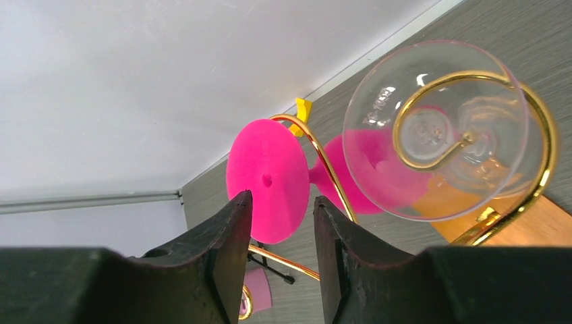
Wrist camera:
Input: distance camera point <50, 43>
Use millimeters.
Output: 341 millimeters
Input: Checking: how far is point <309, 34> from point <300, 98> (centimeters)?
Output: 19 centimeters
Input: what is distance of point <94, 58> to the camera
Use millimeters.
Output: 380 millimeters
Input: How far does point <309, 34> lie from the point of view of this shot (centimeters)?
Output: 44 centimeters
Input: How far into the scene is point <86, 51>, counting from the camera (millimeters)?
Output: 365 millimeters
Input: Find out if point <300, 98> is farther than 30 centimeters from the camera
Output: yes
